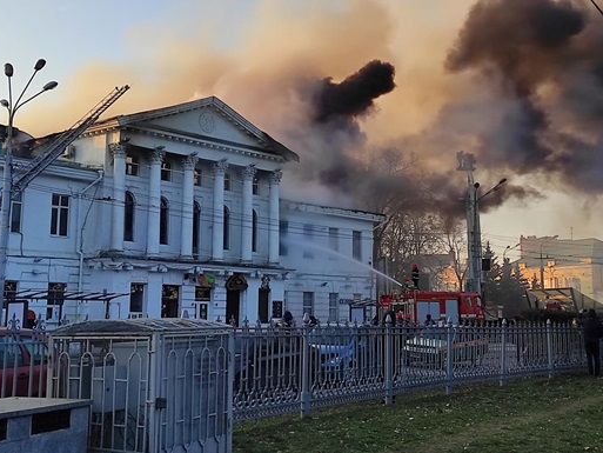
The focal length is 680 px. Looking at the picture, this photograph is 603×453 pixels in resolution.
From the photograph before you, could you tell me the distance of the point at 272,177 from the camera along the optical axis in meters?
43.3

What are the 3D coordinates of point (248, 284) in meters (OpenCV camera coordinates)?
(-3.21, 3.49, 40.96)

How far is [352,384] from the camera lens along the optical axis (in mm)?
12293

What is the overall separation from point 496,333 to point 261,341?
7.89 metres

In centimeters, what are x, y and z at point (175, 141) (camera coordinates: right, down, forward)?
(-707, -476, 3786)

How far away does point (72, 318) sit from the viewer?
111 feet

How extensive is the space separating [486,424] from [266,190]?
3429 cm

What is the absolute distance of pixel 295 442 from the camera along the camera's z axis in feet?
29.0

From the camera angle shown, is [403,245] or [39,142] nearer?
[39,142]

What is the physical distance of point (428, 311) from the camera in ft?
100

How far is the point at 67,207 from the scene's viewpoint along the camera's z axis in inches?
1346

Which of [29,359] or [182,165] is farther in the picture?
[182,165]

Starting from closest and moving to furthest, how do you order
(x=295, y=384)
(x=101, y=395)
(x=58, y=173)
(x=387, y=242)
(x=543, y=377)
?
(x=101, y=395) → (x=295, y=384) → (x=543, y=377) → (x=58, y=173) → (x=387, y=242)

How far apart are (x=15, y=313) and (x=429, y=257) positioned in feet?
117

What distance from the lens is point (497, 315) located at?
139 ft

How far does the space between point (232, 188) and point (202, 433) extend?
1435 inches

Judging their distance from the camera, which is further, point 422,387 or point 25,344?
point 422,387

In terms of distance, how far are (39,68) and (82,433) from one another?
64.5 feet

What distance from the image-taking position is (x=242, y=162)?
4148 centimetres

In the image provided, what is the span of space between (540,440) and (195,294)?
31.0m

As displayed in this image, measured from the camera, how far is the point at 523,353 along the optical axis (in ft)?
56.6

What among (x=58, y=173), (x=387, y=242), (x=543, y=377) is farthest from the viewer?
(x=387, y=242)

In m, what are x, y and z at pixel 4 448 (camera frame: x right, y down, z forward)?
(-2.12, 1.58, 4.76)
